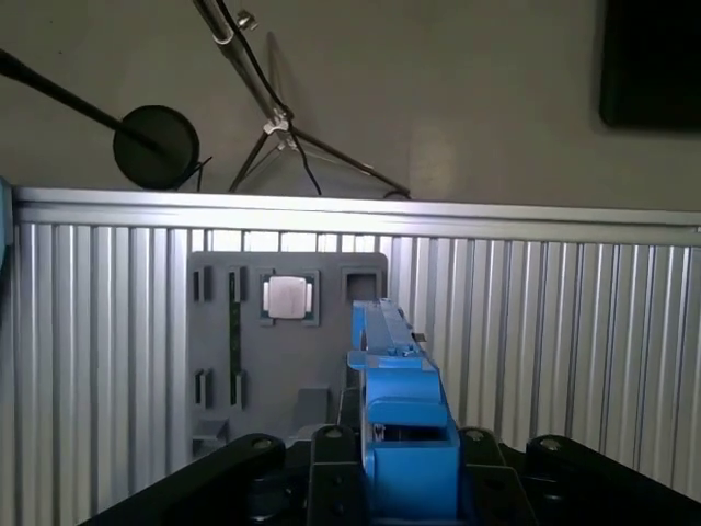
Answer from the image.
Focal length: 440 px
Q: Which lies at the greater depth: the disk at <400, 404> or the point at <107, 205>?
A: the point at <107, 205>
Q: Give the depth of the grey fixture tray at <246, 329> relative to the camera. Use millimetres.
A: 450 millimetres
Q: Please verify whether the lens is less than 2000 millimetres from the point at <76, 38>. Return a boolean.
A: true
Q: How far away from the viewer does the point at <295, 79> sit? Use millimetres.
A: 1244 millimetres
Q: Is the point at <410, 368> further back in the scene than the point at <556, 22>? Return a boolean.
A: false
